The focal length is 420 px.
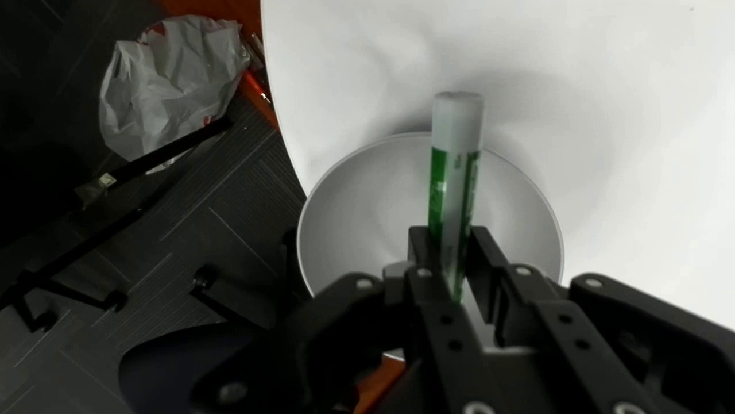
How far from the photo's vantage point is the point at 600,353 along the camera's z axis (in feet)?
0.281

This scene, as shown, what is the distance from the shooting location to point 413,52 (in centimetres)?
28.1

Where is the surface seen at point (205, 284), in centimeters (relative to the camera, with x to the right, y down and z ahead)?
(-54.0, 24.8, 137.9)

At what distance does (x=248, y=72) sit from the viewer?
107.0 cm

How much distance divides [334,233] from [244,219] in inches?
42.27

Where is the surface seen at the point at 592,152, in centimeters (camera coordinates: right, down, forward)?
(15.0, -3.8, 28.6)

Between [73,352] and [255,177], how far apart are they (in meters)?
1.235

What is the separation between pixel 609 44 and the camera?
25.6 cm

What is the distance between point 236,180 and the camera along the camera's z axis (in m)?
1.250

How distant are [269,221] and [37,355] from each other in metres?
1.358

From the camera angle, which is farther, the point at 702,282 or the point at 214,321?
the point at 214,321

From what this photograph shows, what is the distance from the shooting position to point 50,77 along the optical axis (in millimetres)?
1223

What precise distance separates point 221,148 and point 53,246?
823mm

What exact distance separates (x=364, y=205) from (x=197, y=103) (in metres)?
0.789

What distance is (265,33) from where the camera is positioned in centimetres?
29.4

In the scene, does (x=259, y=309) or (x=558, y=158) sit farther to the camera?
(x=259, y=309)

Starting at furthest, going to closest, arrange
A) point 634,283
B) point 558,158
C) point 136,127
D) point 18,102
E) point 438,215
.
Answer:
point 18,102
point 136,127
point 634,283
point 558,158
point 438,215

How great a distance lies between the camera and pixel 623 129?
10.85 inches

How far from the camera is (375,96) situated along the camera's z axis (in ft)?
0.977

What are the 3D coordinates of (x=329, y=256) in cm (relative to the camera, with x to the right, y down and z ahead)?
(-2.9, 3.4, 29.3)

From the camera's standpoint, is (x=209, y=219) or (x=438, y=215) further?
(x=209, y=219)

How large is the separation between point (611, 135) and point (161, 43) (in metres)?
0.887

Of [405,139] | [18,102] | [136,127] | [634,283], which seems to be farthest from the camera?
[18,102]
